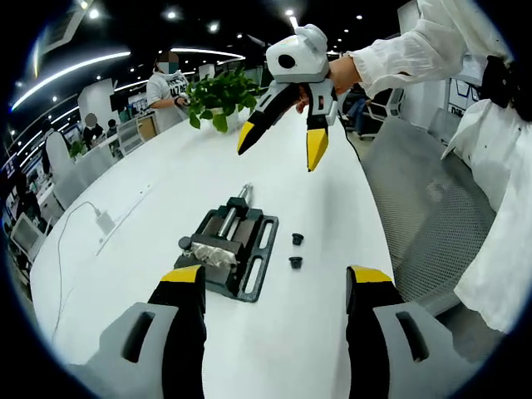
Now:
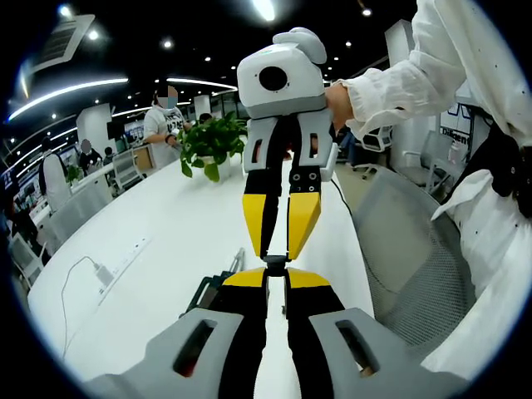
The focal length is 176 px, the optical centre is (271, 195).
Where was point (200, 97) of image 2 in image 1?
[205, 66]
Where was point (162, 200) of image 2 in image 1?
[169, 153]
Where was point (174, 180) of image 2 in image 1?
[181, 133]
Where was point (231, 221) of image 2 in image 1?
[239, 164]
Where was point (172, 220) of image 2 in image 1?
[179, 168]
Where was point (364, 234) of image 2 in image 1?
[373, 178]
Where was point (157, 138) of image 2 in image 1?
[161, 103]
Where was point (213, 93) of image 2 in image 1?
[218, 62]
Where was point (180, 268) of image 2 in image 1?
[186, 207]
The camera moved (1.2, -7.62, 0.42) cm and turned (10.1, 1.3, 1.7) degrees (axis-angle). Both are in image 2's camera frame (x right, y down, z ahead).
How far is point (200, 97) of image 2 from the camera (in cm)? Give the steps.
Match in image 1: (205, 66)
Lens distortion: too large to triangulate
Depth ~ 512.3 cm
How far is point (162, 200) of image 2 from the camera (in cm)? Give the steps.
Match in image 1: (169, 153)
Lens distortion: too large to triangulate
Depth ~ 67.8 cm
